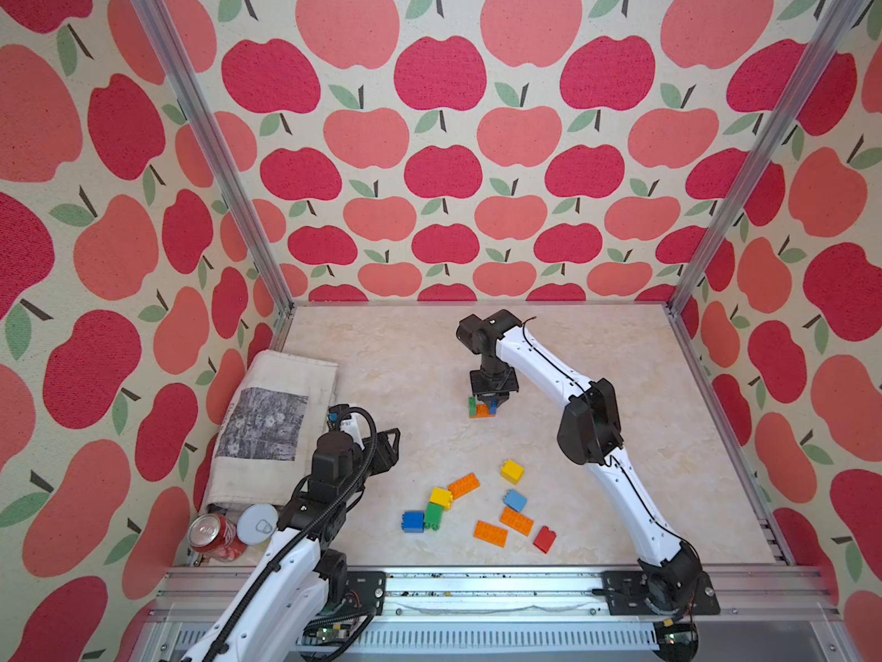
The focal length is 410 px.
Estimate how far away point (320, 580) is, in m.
0.63
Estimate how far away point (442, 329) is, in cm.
118.1
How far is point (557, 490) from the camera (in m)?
0.88
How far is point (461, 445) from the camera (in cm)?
95.2
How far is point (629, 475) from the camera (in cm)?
66.6
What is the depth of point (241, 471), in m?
0.85
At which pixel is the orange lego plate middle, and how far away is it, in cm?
(511, 518), 83.4 cm
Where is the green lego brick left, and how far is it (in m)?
(433, 512), 0.832 m
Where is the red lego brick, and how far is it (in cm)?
(545, 539), 80.6 cm
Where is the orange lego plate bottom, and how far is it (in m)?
(492, 535), 0.812 m
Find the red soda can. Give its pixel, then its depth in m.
(224, 536), 0.730 m
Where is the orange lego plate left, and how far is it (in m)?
(466, 485), 0.880 m
